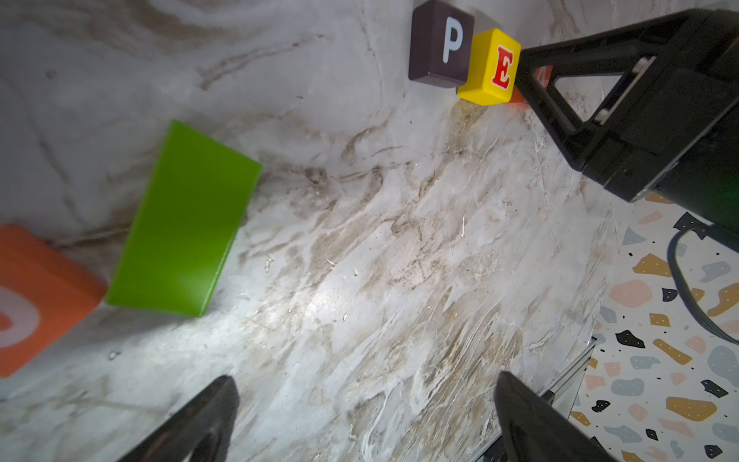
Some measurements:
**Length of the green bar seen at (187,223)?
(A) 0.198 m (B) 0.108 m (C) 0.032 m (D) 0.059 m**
(D) 0.059 m

